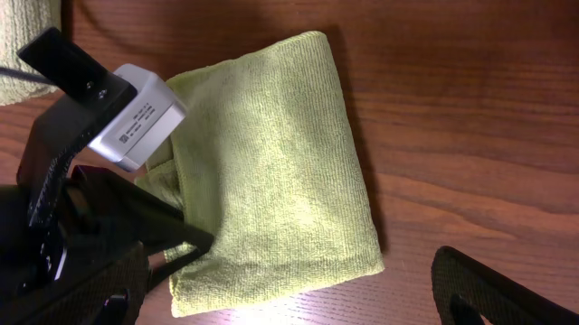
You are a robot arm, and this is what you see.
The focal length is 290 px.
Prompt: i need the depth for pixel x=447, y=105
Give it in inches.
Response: 7.7

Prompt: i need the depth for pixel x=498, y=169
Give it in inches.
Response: 7.5

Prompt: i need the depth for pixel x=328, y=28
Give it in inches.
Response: 8.2

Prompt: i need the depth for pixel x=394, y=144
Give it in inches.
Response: 8.0

